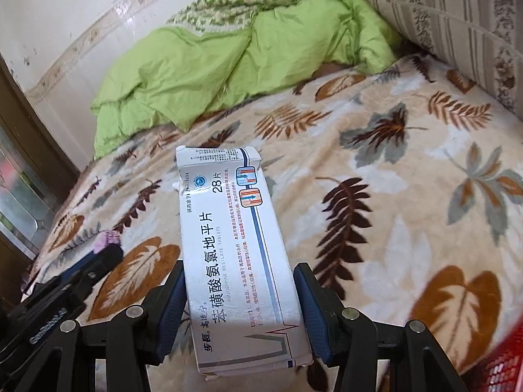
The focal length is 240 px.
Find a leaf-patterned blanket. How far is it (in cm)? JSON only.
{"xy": [413, 193], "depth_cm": 21.2}
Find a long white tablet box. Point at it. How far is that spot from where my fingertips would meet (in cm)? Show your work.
Where the fingertips would meet: pixel (242, 269), depth ≈ 12.9 cm
Long white tablet box: pixel (248, 326), depth ≈ 9.5 cm
Forward = object depth - fingertip depth = 9.5 - 12.9 = -3.4 cm
Right of the fingertips ≈ 0.2 cm
Down from the fingertips ≈ 1.8 cm
Distance = √(forward² + right² + down²) = √((-3.4)² + 0.2² + 1.8²) = 3.9 cm
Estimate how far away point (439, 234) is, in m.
0.17
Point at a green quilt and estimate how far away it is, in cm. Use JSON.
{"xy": [235, 45], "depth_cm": 56.2}
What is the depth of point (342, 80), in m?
0.50
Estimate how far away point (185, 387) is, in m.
0.17
